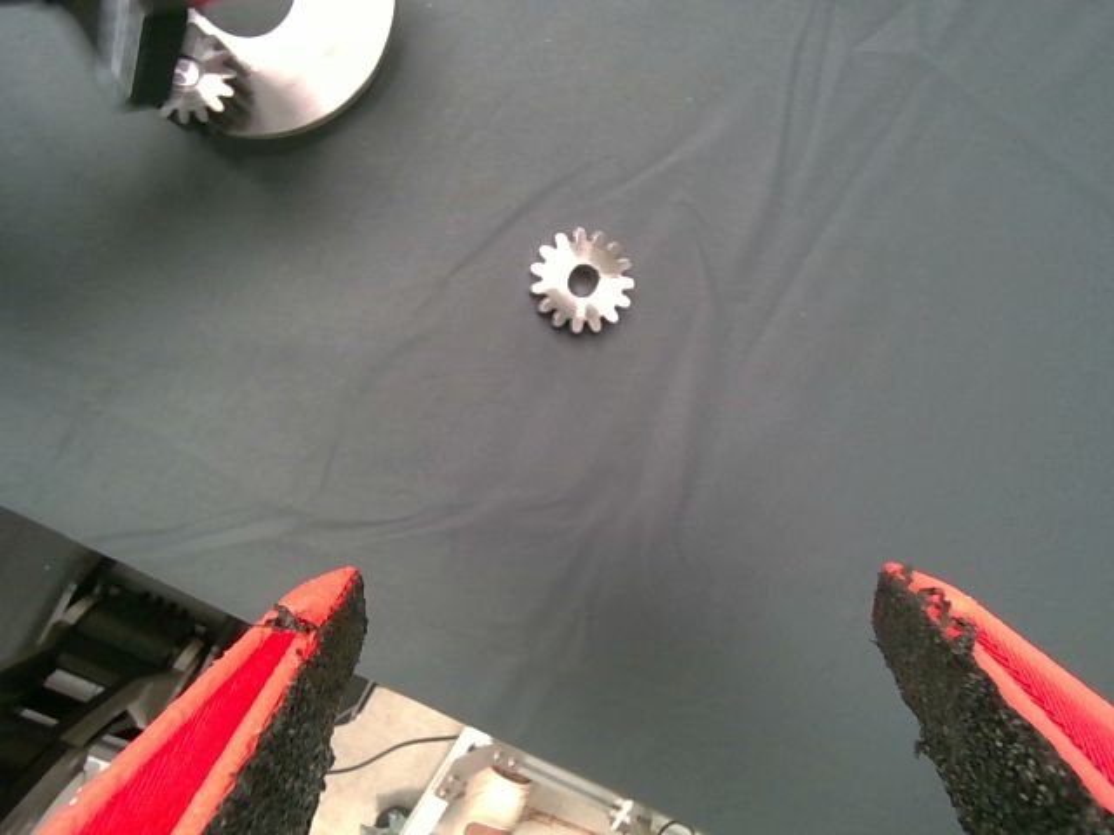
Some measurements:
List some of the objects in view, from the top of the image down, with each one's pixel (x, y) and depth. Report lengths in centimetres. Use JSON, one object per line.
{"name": "silver metal ring", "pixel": [322, 54], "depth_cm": 31.9}
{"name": "silver metal gear", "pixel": [208, 77], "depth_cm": 29.6}
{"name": "silver metal gear", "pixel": [594, 253], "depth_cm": 32.6}

